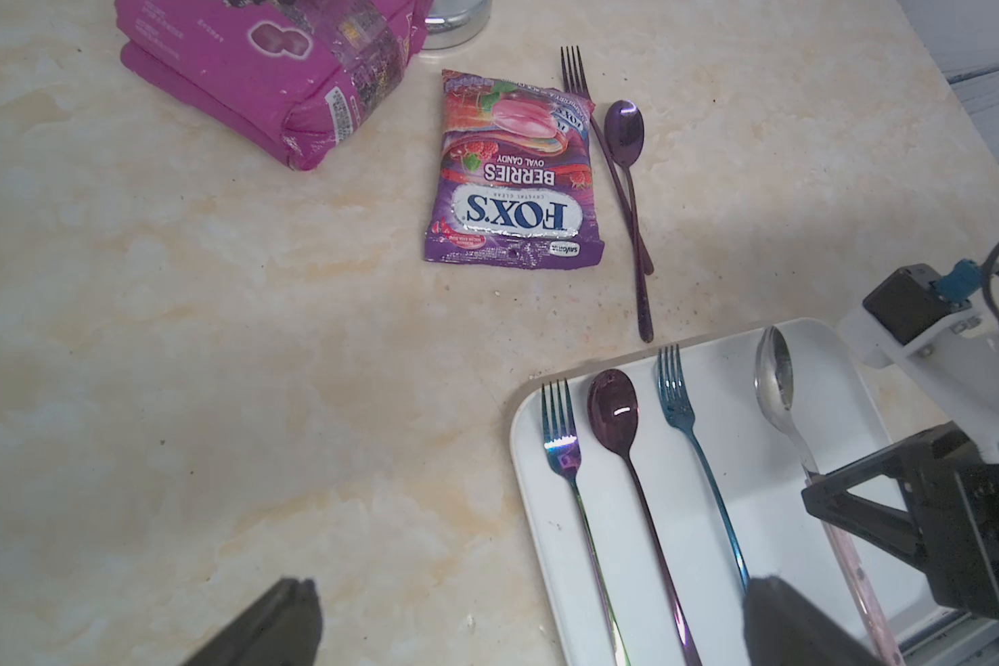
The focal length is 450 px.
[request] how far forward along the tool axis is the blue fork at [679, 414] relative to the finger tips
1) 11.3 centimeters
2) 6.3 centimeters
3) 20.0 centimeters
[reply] 3)
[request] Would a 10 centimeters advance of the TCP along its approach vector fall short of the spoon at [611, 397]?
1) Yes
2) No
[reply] 1)
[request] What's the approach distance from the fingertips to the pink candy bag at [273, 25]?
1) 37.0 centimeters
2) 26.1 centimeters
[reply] 2)
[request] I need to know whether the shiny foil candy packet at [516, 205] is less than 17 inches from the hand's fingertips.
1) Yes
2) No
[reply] 1)
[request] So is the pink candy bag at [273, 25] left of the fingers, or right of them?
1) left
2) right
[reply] 1)
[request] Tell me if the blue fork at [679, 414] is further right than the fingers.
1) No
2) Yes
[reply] 2)
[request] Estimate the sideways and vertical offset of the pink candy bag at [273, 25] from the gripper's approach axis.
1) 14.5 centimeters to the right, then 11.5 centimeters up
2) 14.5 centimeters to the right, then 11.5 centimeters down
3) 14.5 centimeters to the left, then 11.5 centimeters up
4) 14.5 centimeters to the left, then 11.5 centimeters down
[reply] 3)
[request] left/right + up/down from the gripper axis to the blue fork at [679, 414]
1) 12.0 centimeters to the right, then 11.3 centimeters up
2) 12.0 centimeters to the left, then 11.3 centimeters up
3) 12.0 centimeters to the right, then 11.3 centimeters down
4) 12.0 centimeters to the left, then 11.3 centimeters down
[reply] 3)
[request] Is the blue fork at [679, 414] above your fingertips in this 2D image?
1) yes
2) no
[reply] 1)
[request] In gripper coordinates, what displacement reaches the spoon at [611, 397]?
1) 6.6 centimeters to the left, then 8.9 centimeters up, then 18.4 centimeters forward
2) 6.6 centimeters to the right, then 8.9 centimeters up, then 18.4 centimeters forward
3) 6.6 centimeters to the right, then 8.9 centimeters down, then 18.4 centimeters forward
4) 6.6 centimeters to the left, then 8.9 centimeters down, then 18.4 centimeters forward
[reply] 3)
